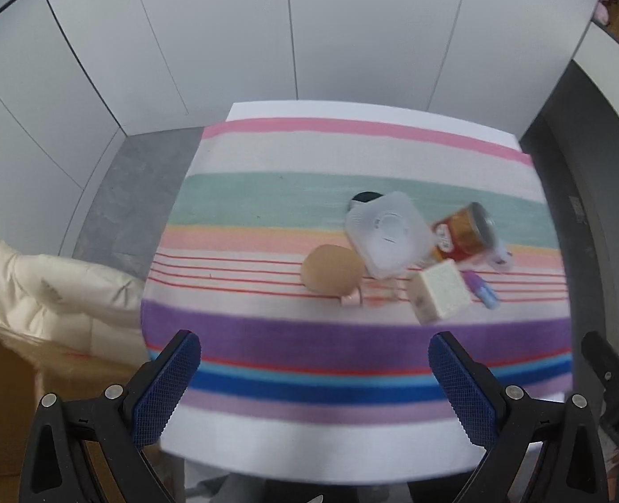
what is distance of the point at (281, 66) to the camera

749 mm

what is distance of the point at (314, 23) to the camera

585 mm

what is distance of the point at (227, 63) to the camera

737 mm

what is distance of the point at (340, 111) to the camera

404 mm

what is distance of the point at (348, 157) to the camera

366 mm

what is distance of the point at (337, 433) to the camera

239 mm

